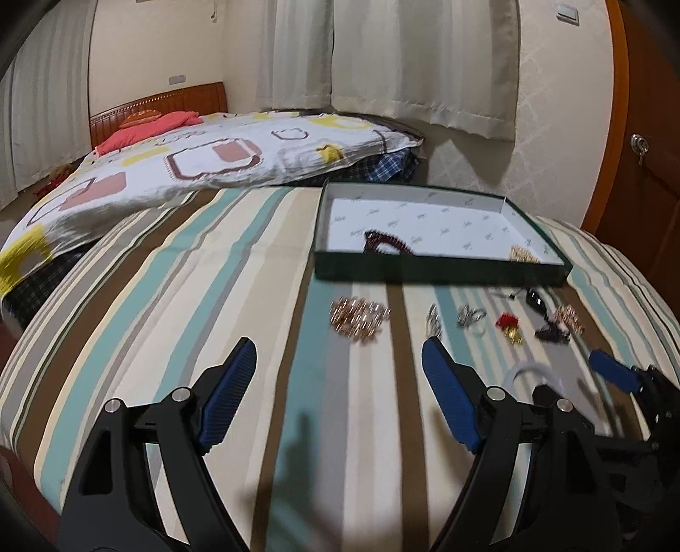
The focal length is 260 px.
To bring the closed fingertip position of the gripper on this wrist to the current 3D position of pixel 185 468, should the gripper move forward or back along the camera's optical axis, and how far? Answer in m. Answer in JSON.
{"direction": "back", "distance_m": 0.089}

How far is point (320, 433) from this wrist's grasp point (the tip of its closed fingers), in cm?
6.3

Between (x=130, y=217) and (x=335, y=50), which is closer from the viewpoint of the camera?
(x=130, y=217)

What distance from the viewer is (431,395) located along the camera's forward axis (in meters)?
0.16

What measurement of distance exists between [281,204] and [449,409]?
1.210 ft

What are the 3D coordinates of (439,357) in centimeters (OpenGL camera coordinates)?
(4.0, -3.3, -9.6)

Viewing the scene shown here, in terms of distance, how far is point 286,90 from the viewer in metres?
1.16

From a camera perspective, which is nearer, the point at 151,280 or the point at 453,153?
the point at 151,280

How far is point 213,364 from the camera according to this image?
0.556 feet

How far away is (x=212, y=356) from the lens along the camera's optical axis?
0.17 m

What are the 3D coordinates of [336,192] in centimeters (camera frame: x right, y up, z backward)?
(-0.6, 13.0, -40.2)

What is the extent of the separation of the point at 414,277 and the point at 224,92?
2.72 meters

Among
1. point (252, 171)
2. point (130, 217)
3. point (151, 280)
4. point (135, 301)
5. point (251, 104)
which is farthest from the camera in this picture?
point (251, 104)

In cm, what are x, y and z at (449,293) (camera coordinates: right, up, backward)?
(10.9, -1.9, -24.3)

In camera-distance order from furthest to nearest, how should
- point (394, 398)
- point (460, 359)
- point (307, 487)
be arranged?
point (460, 359), point (394, 398), point (307, 487)

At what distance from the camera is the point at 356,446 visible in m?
0.13

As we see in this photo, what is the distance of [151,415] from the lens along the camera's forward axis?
61 millimetres

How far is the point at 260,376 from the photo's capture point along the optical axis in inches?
6.56

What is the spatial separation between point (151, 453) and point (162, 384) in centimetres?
5.6

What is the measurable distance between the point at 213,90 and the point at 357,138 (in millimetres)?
2103

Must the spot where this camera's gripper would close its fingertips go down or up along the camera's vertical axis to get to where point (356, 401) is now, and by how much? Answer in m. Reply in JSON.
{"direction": "down", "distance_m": 0.048}

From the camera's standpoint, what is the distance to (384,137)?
830mm

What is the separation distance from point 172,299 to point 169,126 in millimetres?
1928

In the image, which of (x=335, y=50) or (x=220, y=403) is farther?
(x=335, y=50)

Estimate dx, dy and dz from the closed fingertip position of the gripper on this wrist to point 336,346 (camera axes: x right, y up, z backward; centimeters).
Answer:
(-0.2, -2.0, -6.1)

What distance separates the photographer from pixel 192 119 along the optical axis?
4.891ft

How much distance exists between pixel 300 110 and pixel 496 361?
57.71 inches
